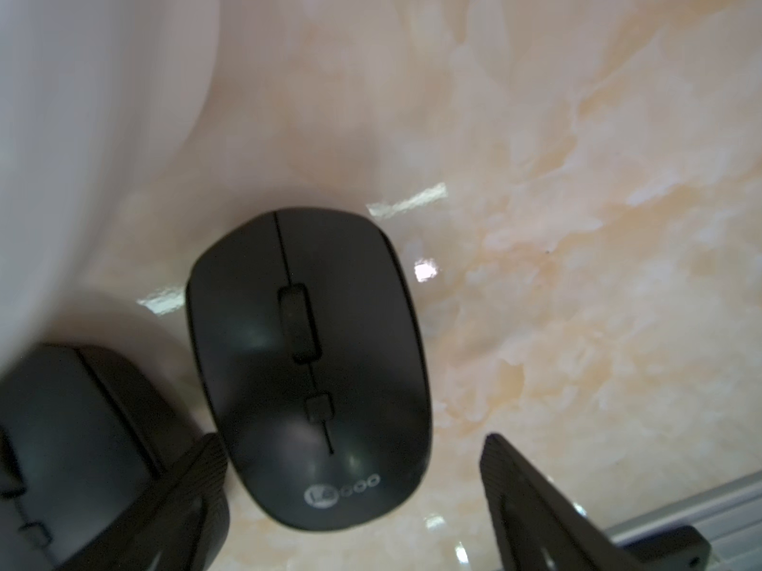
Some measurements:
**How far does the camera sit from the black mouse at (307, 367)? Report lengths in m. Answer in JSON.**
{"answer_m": 0.077}

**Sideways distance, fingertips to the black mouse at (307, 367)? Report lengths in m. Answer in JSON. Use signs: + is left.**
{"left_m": 0.012}

